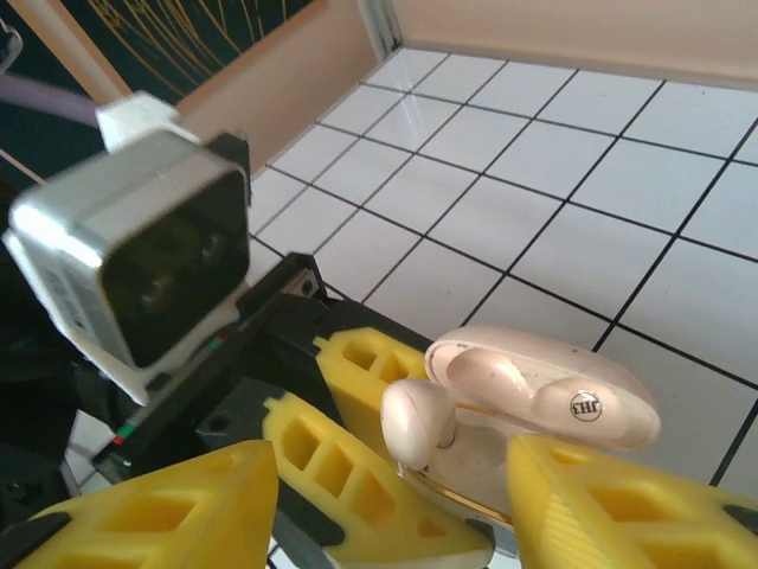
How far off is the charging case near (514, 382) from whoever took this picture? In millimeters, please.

Approximately 108 mm

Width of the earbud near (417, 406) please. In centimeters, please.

Approximately 1.6 cm

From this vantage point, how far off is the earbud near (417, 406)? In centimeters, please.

Approximately 9.6 cm

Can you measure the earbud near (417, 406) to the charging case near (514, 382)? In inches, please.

Approximately 1.1 in

